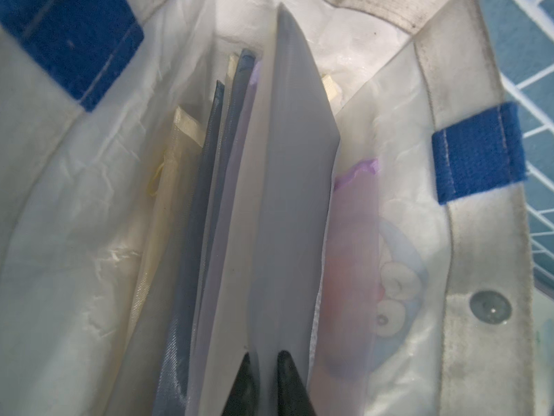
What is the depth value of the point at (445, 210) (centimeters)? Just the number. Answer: 13.0
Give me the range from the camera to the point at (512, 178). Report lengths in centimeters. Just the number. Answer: 11.1
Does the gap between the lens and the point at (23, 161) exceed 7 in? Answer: nope
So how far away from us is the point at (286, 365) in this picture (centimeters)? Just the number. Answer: 7.8
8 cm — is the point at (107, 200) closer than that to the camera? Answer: nope
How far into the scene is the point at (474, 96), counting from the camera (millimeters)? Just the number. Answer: 123
